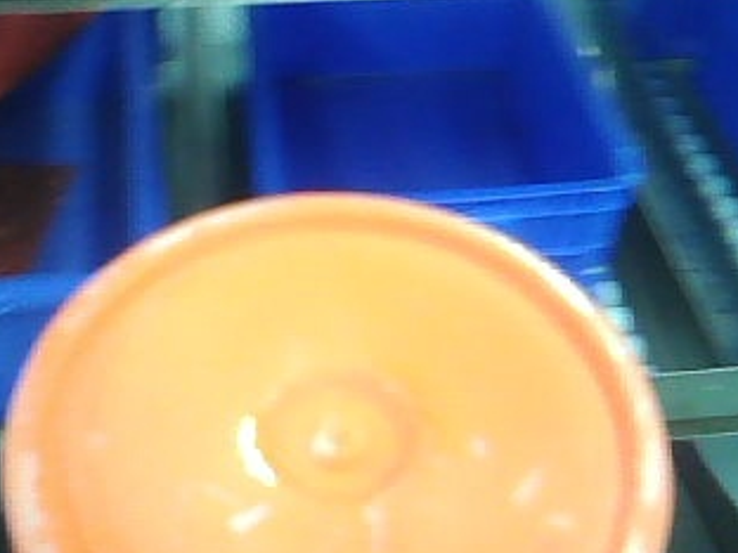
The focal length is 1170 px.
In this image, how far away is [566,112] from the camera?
1.21m

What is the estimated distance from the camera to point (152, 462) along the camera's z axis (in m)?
0.09

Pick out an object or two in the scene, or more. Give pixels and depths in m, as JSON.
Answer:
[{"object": "orange-capped jar", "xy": [334, 457], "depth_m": 0.093}]

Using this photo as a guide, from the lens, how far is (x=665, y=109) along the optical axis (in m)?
1.46

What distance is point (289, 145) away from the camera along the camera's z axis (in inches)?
49.07

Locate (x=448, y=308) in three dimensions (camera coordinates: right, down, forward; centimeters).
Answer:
(0.7, 0.3, 10.1)

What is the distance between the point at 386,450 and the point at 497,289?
18 millimetres

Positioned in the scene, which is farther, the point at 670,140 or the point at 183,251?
the point at 670,140

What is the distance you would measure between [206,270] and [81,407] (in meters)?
0.02

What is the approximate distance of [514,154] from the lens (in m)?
1.31

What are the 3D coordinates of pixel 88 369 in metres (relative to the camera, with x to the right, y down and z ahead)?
(-0.023, 0.008, 0.095)

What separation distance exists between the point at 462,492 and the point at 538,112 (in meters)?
1.23

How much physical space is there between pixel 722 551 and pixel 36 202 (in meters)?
1.08

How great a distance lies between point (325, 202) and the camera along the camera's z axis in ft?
0.37

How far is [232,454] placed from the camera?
0.09 m

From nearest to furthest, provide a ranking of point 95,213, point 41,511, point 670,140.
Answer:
1. point 41,511
2. point 95,213
3. point 670,140

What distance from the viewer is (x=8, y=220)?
3.585 feet

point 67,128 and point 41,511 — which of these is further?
point 67,128
